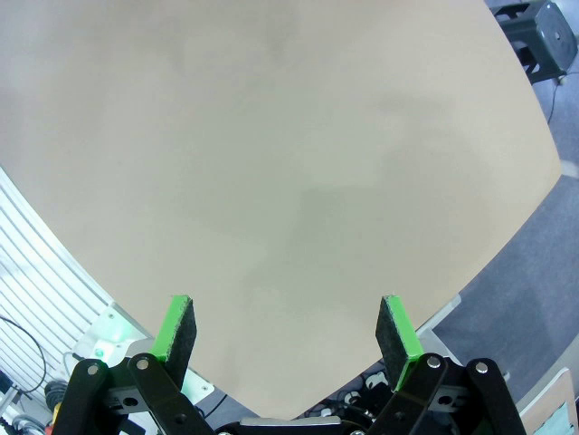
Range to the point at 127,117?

Roughly 29.1 centimetres.

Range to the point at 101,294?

Roughly 46.6 centimetres.

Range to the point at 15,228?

Roughly 41.6 centimetres.

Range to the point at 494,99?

Roughly 34.6 centimetres.

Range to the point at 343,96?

Roughly 32.0 centimetres.

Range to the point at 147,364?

Roughly 8.6 centimetres.

